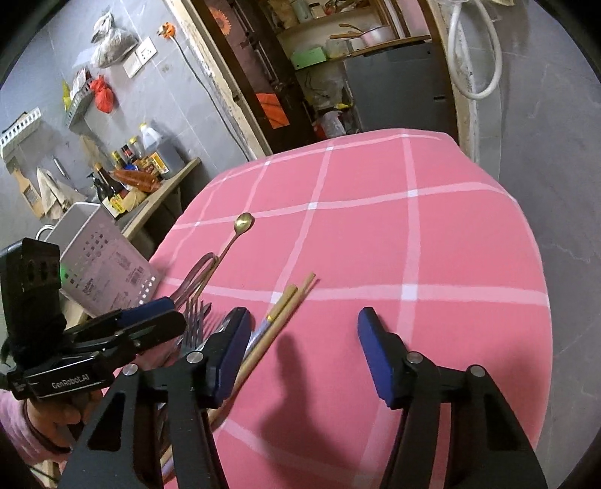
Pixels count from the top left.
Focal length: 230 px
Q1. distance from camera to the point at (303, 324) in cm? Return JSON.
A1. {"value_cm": 14.3}

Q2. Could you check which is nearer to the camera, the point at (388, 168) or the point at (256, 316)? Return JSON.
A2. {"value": "point at (256, 316)"}

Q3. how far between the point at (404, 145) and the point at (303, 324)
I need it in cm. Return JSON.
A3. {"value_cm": 21.8}

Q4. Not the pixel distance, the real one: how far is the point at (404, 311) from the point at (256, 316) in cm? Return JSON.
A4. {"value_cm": 10.7}

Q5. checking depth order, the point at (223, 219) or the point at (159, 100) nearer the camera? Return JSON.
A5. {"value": "point at (223, 219)"}

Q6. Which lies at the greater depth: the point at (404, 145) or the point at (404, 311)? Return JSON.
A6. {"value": "point at (404, 145)"}

